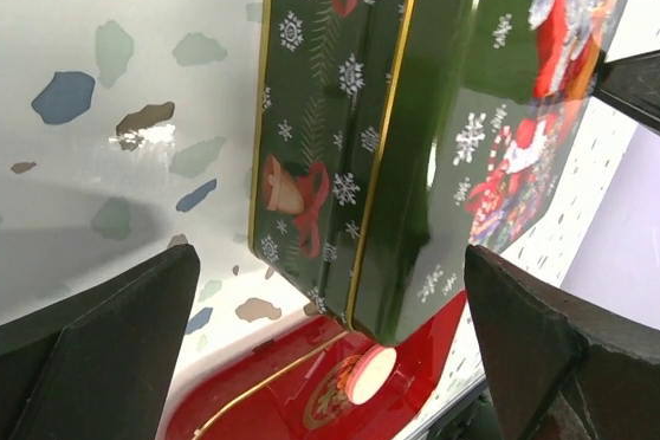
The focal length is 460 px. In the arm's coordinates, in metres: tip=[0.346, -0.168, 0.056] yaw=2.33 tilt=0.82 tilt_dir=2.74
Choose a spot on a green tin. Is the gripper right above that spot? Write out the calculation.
Green tin: at (439, 21)
Where the gripper would land: (328, 252)
Gap right in the image ≈ 0.014 m
Gap up in the image ≈ 0.073 m
Image right, in the arm's axes = (cos(yaw), sin(yaw)) = (cos(2.33), sin(2.33)) = (-0.688, 0.725)
Image up, in the arm's axes = (-sin(yaw), cos(yaw)) = (-0.725, -0.688)
Move = gap right · image right + gap up · image up = 0.014 · (-0.688, 0.725) + 0.073 · (-0.725, -0.688) = (-0.063, -0.040) m
Goal = tip + move = (0.346, -0.168) + (-0.063, -0.040) = (0.283, -0.208) m
Length of the move = √((-0.063)² + (-0.040)²) = 0.075 m
Lined up (within 0.02 m)? 0.075 ≥ 0.02, so no
